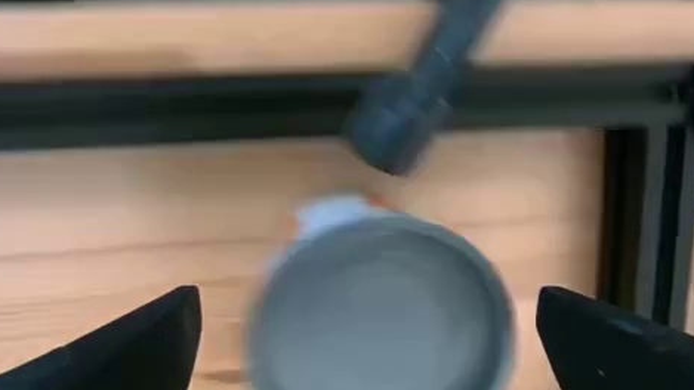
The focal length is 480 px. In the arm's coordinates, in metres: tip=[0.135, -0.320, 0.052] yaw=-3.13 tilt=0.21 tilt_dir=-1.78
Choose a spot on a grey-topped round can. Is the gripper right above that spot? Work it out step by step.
Grey-topped round can: at (378, 340)
Where the gripper would land: (367, 282)
Error right in the image ≈ 0.003 m
Error up in the image ≈ -0.016 m
Image right, in the arm's axes = (cos(yaw), sin(yaw)) = (cos(-3.13), sin(-3.13)) = (-1.000, -0.012)
Image up, in the arm's axes = (-sin(yaw), cos(yaw)) = (0.012, -1.000)
Move = error right · image right + error up · image up = 0.003 · (-1.000, -0.012) + (-0.016) · (0.012, -1.000) = (-0.003, 0.016) m
New position = tip + move = (0.135, -0.320) + (-0.003, 0.016) = (0.132, -0.304) m
Distance to move = √((-0.003)² + 0.016²) = 0.016 m
Lined up (within 0.02 m)? 0.016 < 0.02, so yes
